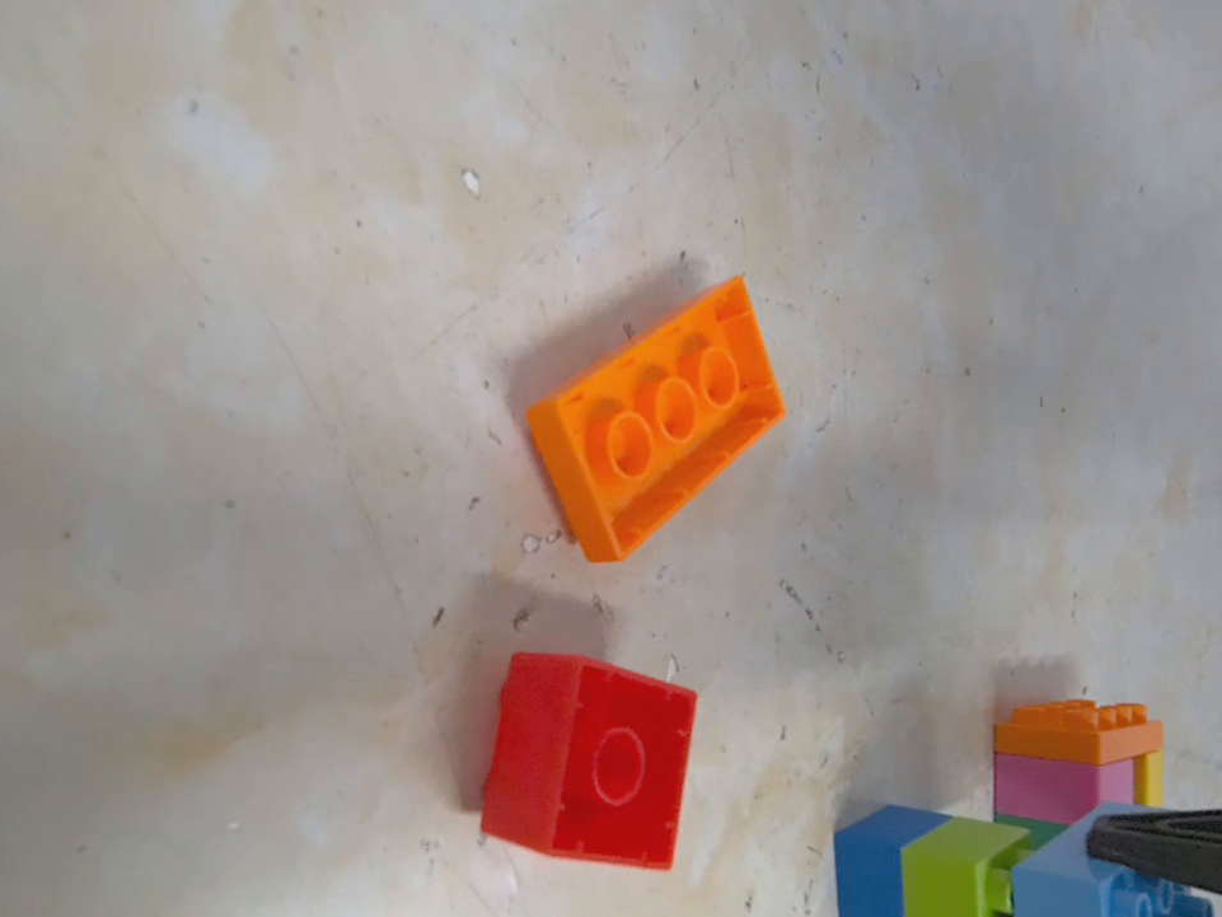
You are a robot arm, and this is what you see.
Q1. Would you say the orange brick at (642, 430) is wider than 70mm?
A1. No

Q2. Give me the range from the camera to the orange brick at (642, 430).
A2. 0.168m

